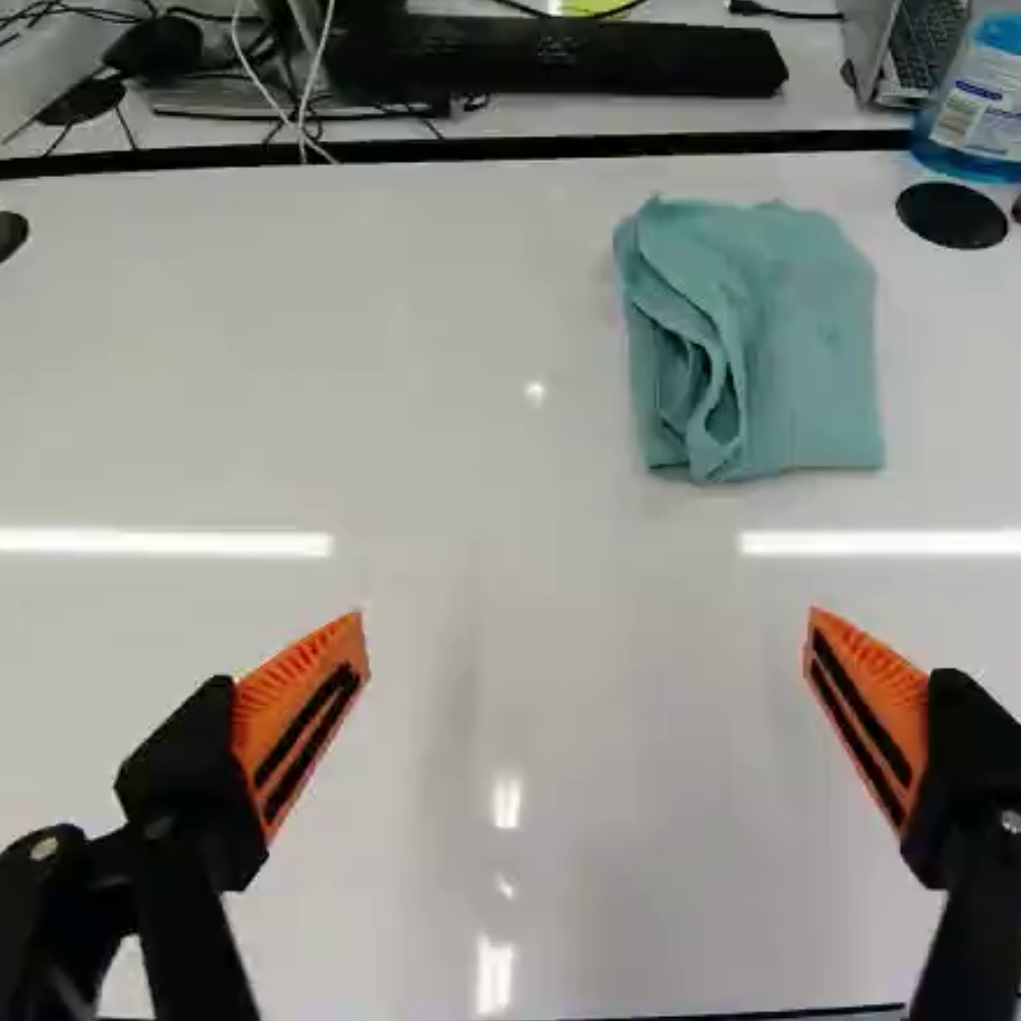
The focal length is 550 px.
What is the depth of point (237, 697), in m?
0.128
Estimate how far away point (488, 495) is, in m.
0.335
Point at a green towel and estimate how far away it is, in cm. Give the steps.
Location: (748, 344)
Edge pixels: (629, 343), (873, 331)
Apparent size = sqrt((873 - 629)**2 + (343 - 331)**2) = 244 px
True size ~ 16.3 cm
Distance = focal length * true size / apparent size = 550 * 16.3 / 244 = 36.7 cm
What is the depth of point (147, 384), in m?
0.381
